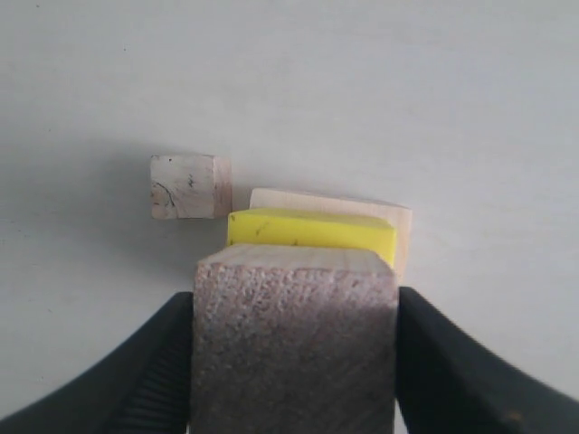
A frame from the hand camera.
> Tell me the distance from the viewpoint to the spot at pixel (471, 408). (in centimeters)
6.8 centimeters.
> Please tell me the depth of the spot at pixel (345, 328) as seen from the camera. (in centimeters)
10.2 centimeters.
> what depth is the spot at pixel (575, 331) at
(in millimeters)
274 millimeters.
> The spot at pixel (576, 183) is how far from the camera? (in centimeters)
27.3 centimeters.
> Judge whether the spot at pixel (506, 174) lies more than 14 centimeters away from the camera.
Yes.
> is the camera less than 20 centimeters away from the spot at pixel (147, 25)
No.
